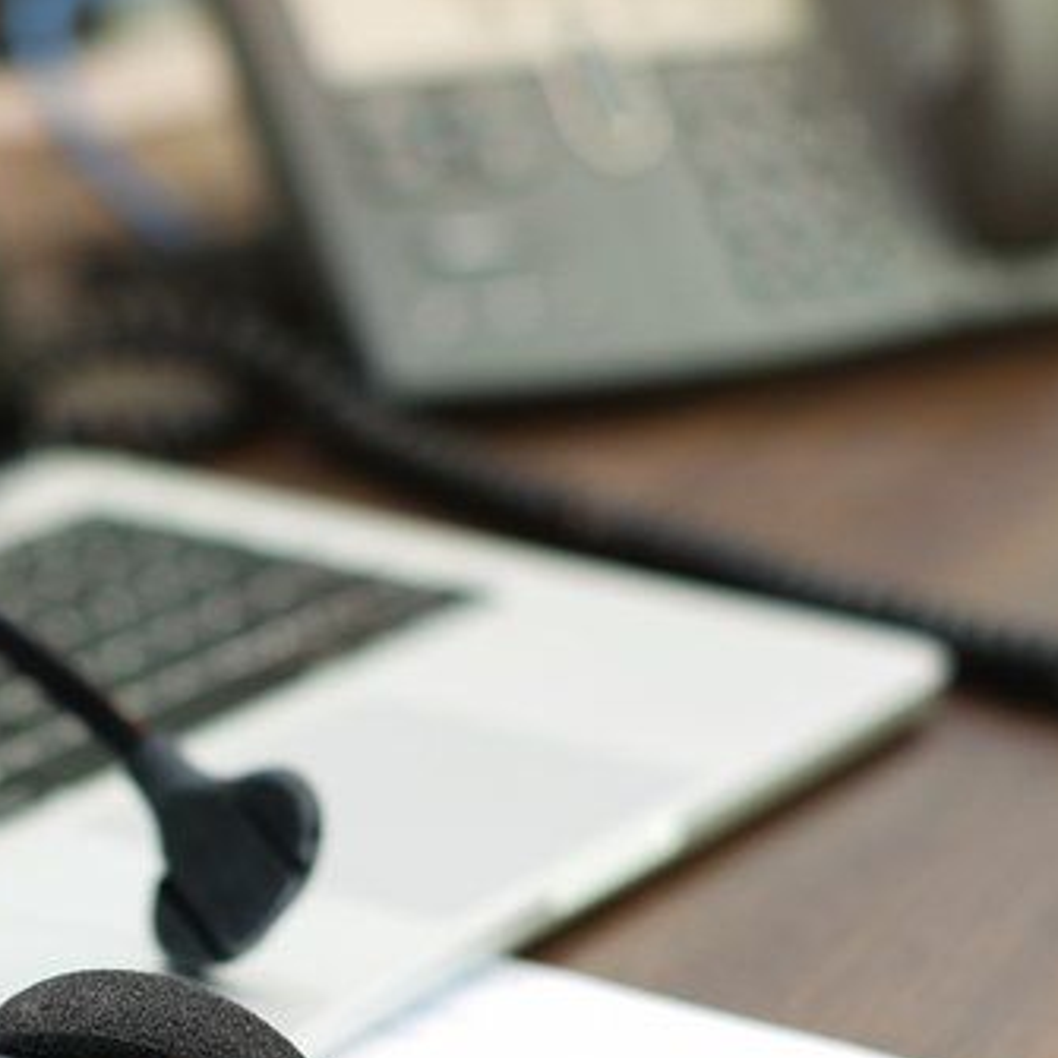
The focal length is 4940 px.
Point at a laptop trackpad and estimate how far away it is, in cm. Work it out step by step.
Position in the image: (450, 800)
Edges: (134, 825), (658, 806)
Size in pixels = sqrt((658 - 134)**2 + (825 - 806)**2) = 524 px
Physical size ~ 9.1 cm
Depth = focal length * physical size / size in pixels = 4940 * 9.1 / 524 = 85.8 cm
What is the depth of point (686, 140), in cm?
114.2
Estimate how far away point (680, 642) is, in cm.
93.0
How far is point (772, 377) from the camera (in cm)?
112.9
